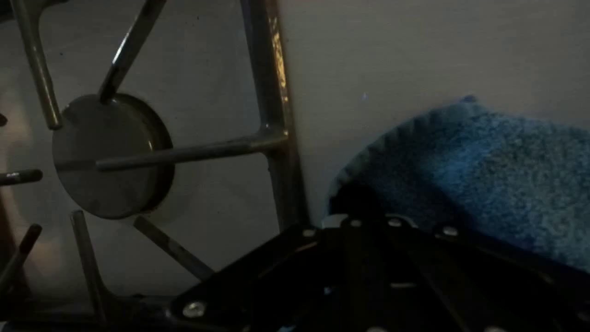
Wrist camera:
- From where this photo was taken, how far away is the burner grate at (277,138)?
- 6.9 in.
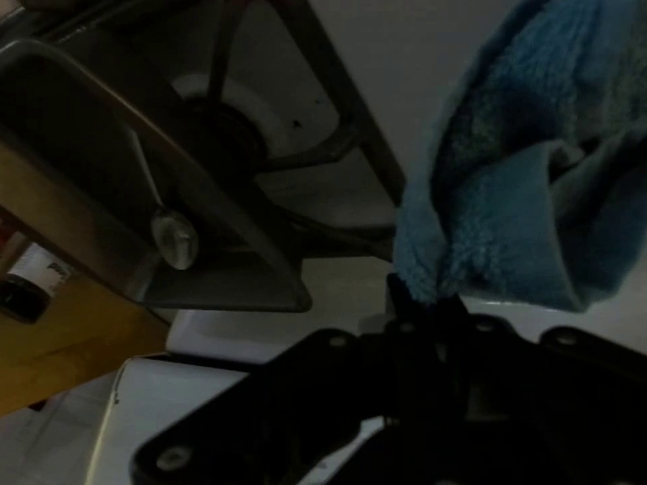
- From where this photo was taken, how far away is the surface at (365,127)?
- 11.3 in.
